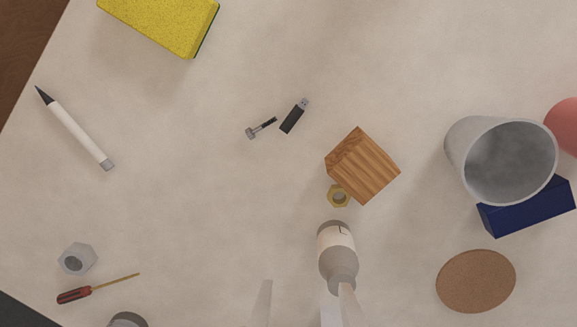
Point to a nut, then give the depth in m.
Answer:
[339, 201], 0.417 m

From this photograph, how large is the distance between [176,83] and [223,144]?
0.288ft

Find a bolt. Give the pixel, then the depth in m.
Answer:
(260, 127), 0.387 m

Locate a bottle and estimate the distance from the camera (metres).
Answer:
[337, 255], 0.366 metres

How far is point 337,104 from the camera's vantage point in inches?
15.13

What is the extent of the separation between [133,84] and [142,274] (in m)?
0.265

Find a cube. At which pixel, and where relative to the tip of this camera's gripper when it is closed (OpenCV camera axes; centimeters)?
(360, 166), offset (6.7, -5.8, 18.2)

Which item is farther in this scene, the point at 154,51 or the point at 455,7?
the point at 154,51

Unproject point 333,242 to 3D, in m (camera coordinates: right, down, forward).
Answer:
(0.051, 0.091, 0.385)

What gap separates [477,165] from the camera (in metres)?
0.394

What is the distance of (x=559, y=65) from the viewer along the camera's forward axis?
0.360 m

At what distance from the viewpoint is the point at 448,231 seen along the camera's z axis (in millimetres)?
433

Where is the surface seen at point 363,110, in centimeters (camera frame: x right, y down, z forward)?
(8.6, -6.1, 38.5)

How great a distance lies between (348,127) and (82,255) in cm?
38.4

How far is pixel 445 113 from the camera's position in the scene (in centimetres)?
38.2

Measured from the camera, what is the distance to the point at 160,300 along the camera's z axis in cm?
49.0

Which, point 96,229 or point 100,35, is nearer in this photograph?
point 100,35

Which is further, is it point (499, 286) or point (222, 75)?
point (499, 286)

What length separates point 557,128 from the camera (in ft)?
1.166

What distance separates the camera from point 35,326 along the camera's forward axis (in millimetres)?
1468

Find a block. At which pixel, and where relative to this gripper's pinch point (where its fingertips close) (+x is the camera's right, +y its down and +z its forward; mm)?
[529,209], offset (271, -8, 221)

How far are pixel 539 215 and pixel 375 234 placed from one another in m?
0.187

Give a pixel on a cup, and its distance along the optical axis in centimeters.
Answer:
(501, 157), 37.8 centimeters
